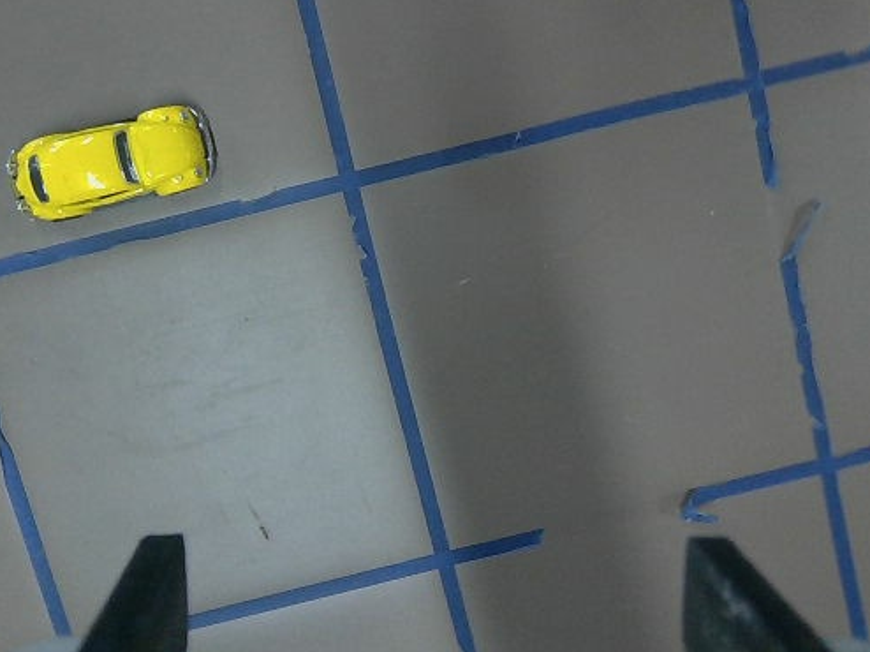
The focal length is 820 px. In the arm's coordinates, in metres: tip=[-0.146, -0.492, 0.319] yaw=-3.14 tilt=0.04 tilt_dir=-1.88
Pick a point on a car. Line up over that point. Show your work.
Car: at (159, 152)
Spot straight below the gripper: (384, 318)
Offset right in the image ≈ -0.122 m
Offset up in the image ≈ 0.099 m
Image right, in the arm's axes = (cos(yaw), sin(yaw)) = (cos(-3.14), sin(-3.14)) = (-1.000, -0.002)
Image up, in the arm's axes = (-sin(yaw), cos(yaw)) = (0.002, -1.000)
Move = offset right × image right + offset up × image up = -0.122 × (-1.000, -0.002) + 0.099 × (0.002, -1.000) = (0.122, -0.099) m
Goal = tip + move = (-0.146, -0.492) + (0.122, -0.099) = (-0.024, -0.591) m
Distance to move = √(0.122² + (-0.099)²) = 0.157 m
Lined up already (within 0.02 m)? 0.157 ≥ 0.02, so no
